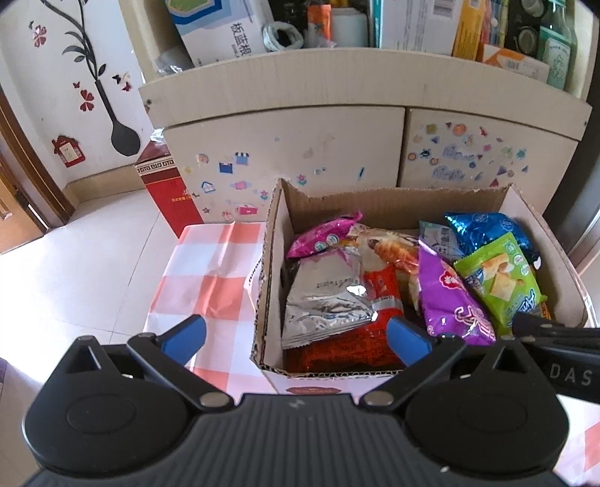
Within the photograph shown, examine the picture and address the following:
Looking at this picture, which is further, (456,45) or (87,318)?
(87,318)

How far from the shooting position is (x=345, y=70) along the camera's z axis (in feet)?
0.692

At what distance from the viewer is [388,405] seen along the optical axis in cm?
5.7

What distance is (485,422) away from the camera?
0.141 ft

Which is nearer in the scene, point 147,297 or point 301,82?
point 301,82

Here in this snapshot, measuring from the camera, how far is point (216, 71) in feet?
0.711

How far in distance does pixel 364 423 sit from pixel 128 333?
707 mm

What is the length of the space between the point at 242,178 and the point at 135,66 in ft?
2.196

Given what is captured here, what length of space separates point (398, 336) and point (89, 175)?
1.265 m

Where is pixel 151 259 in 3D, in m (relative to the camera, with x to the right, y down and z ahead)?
(-0.416, 0.023, 0.723)

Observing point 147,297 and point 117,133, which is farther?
point 117,133

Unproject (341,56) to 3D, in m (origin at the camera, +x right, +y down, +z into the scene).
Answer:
(0.039, -0.173, 0.201)

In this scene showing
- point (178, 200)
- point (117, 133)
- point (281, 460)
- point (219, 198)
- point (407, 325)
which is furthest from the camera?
point (117, 133)

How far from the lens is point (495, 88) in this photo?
0.632ft

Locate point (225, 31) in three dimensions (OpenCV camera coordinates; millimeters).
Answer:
(-69, -213, 201)

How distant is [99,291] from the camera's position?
67.7cm

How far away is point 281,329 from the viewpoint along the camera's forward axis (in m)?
0.215

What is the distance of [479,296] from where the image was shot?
8.01 inches

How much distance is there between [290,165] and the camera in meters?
0.301

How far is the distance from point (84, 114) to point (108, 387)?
108.2cm

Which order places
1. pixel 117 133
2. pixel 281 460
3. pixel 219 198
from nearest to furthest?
pixel 281 460
pixel 219 198
pixel 117 133

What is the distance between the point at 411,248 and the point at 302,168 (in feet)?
0.490

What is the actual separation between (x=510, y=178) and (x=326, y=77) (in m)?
0.264
